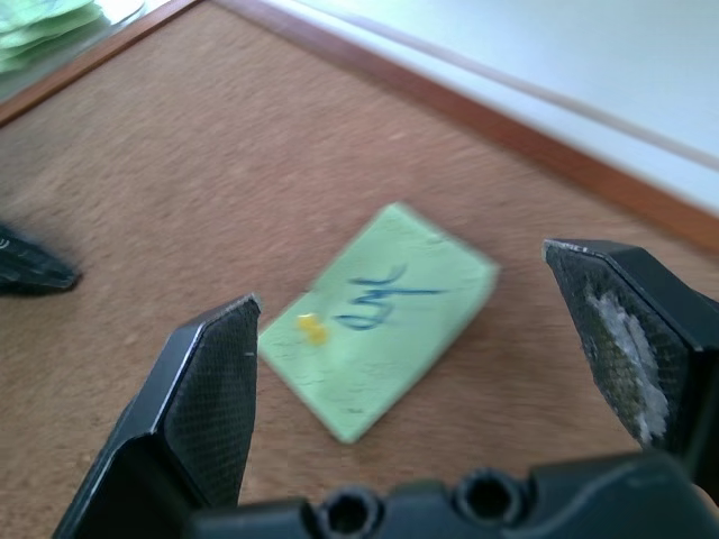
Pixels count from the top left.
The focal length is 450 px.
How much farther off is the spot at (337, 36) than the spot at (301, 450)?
0.109 m
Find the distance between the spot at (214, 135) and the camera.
0.223 m
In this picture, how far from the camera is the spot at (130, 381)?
0.161 m
